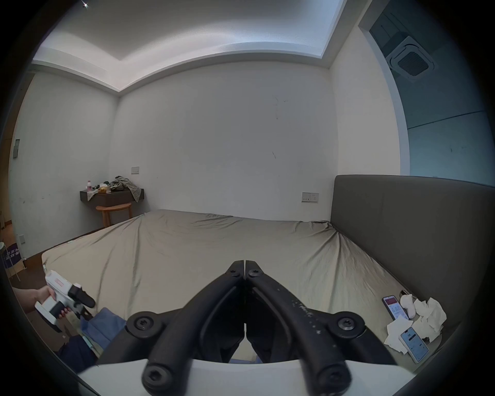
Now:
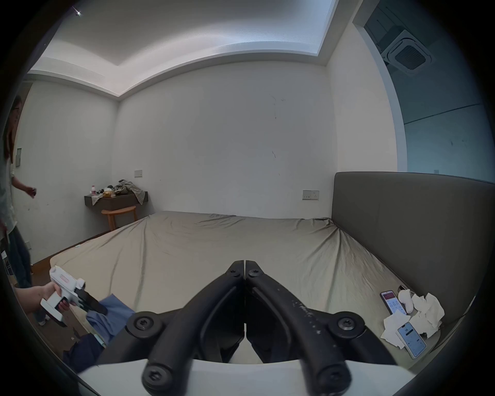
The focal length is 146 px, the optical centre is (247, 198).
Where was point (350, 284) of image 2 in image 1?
[352, 289]
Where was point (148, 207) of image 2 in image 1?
[144, 205]
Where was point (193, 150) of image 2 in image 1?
[192, 148]
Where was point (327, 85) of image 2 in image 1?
[329, 88]
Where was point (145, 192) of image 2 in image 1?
[141, 190]
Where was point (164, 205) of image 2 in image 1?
[160, 204]
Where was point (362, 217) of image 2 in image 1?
[363, 221]
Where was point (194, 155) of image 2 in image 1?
[192, 153]
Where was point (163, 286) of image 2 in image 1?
[155, 287]
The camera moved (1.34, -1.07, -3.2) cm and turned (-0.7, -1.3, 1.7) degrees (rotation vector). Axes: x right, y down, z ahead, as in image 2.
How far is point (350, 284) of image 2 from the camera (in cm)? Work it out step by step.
Match in image 1: (352, 289)
Lens distortion: too large to triangulate
Depth ≈ 46.6 cm
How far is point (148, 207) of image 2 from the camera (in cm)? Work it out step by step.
Match in image 1: (144, 205)
Lens distortion: too large to triangulate
Depth ≈ 172.5 cm
